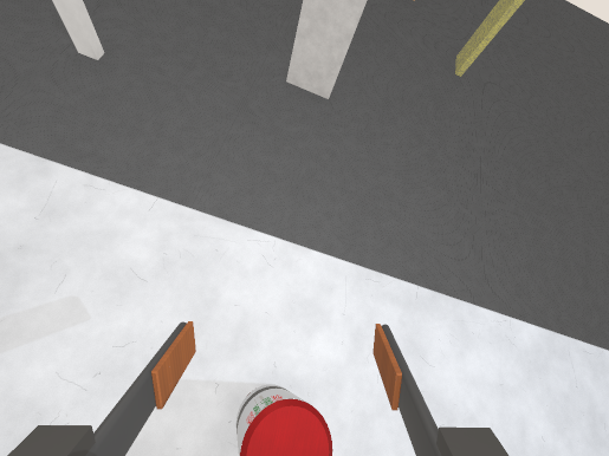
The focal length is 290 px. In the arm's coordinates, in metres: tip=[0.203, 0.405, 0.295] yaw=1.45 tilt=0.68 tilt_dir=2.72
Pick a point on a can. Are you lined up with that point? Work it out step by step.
Can: at (282, 448)
Where the gripper would land if lowered vertically: (253, 346)
Offset right in the picture: about 0.016 m
Offset up in the picture: about -0.068 m
Picture right, in the arm's axes = (cos(yaw), sin(yaw)) = (cos(1.45), sin(1.45)) = (0.121, 0.993)
Picture up, in the arm's axes = (-sin(yaw), cos(yaw)) = (-0.993, 0.121)
Move = offset right * picture right + offset up * picture up = 0.016 * (0.121, 0.993) + (-0.068) * (-0.993, 0.121) = (0.069, 0.008) m
New position = tip + move = (0.203, 0.405) + (0.069, 0.008) = (0.272, 0.413) m
Distance to move = sqrt(0.069^2 + 0.008^2) = 0.069 m
Lined up (within 0.02 m)? 0.069 >= 0.02, so no
